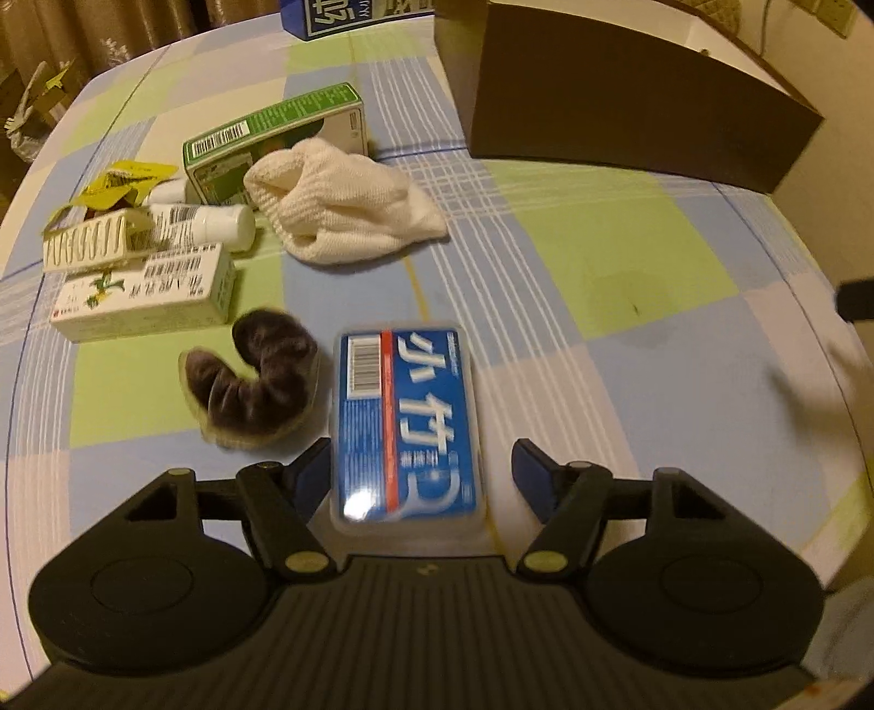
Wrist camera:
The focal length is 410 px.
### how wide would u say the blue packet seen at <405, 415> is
5.2 centimetres

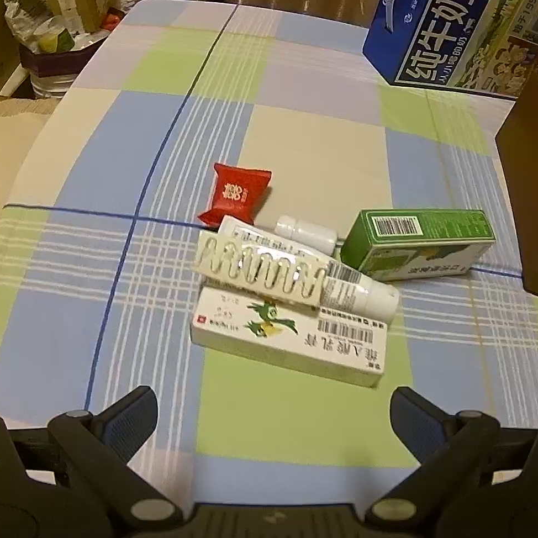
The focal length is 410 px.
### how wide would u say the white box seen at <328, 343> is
4.1 centimetres

